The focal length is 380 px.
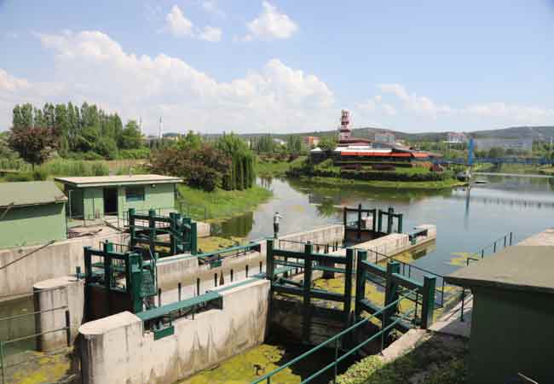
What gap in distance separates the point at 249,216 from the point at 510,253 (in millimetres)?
29792

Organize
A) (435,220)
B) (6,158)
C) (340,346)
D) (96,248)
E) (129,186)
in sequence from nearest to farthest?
(340,346)
(96,248)
(129,186)
(435,220)
(6,158)

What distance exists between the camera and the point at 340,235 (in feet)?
86.6

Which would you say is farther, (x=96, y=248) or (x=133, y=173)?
(x=133, y=173)

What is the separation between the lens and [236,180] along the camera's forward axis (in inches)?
1773

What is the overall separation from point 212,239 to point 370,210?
10.9 meters

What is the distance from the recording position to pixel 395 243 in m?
23.5

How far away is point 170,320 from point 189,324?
56 centimetres

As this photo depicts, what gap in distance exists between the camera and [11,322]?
47.4 ft

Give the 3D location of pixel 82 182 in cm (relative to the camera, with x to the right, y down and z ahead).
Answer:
(-1132, -57, 2236)

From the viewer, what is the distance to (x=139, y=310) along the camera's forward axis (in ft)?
41.7

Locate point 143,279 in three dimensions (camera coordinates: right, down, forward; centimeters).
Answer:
(-478, 313, 1379)

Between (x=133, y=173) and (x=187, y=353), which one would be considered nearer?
(x=187, y=353)

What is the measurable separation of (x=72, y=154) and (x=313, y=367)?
59.2 m

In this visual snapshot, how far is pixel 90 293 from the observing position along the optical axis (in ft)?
46.1

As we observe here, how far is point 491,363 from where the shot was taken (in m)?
5.74

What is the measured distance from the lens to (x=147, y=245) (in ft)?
69.1

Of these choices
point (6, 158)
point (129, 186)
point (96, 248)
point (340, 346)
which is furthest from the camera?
point (6, 158)

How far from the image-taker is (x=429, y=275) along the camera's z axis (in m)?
19.8

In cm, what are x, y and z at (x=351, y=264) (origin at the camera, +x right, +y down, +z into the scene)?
(250, 244, 1291)

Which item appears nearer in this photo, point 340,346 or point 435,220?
point 340,346

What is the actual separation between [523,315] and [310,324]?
8787 millimetres

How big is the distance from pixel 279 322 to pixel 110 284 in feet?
20.2
